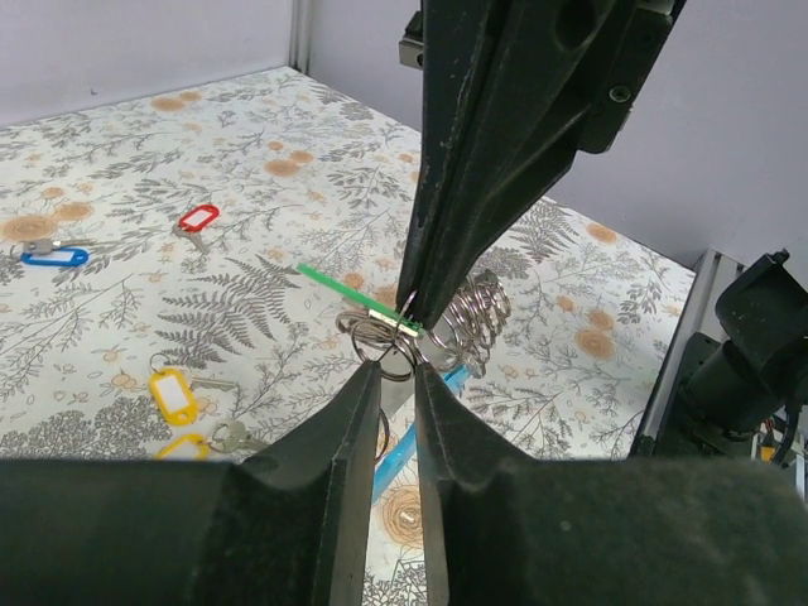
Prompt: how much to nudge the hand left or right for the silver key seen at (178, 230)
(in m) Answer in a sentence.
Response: The lateral shift required before the jaws line up with the silver key seen at (178, 230) is 0.215 m left.

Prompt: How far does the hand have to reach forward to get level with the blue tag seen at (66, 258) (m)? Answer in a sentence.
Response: To be level with the blue tag seen at (66, 258), the gripper must still advance 0.218 m.

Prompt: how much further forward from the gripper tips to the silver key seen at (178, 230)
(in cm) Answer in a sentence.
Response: Along where the gripper points, the separation between its tips and the silver key seen at (178, 230) is 27.8 cm.

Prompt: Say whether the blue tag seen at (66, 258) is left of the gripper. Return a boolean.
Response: True

